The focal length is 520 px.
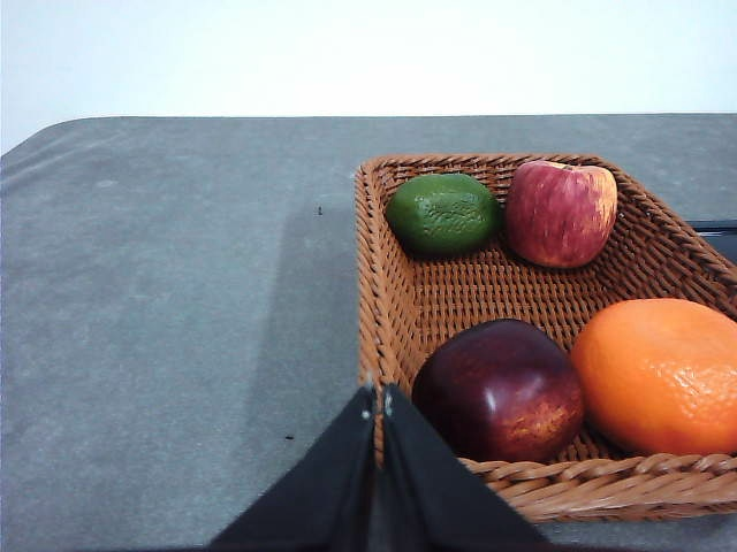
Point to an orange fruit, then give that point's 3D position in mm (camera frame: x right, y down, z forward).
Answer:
(656, 374), at (108, 39, 207)

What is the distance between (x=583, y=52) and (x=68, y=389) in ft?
2.283

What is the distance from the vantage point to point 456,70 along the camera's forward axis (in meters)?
0.697

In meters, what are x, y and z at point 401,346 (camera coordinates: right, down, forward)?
(0.009, 0.035, 0.253)

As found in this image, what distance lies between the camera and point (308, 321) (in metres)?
0.337

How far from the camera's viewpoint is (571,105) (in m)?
0.733

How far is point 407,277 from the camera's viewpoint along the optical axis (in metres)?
0.346

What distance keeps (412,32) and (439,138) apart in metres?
0.144

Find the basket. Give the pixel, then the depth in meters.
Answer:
[381,299], 0.245 meters

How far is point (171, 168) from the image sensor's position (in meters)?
0.554

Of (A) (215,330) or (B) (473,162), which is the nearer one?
(A) (215,330)

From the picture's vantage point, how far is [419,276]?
359mm

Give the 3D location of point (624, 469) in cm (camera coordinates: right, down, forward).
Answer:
(7.8, 6.3, 17.1)

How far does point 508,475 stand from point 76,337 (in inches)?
10.85

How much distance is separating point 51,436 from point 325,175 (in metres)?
0.354

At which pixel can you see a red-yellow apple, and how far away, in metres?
(561, 213), 0.330 metres

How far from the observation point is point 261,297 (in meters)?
0.359

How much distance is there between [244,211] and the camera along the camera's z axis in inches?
18.55

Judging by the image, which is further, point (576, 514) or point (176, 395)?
point (176, 395)

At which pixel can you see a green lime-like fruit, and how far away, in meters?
(441, 213), 0.350 meters

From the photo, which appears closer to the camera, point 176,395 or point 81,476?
point 81,476
